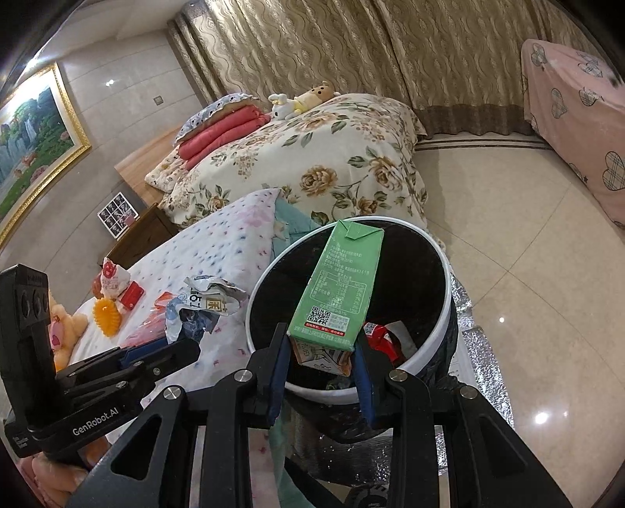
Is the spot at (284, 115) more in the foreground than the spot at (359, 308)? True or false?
false
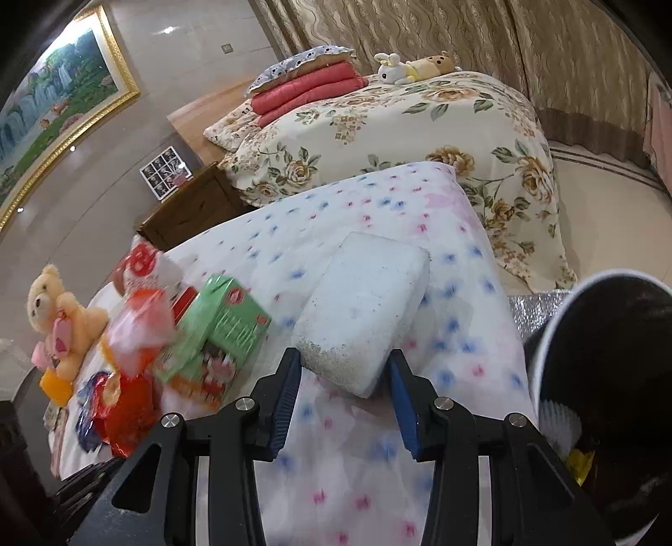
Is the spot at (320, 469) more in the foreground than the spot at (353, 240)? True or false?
true
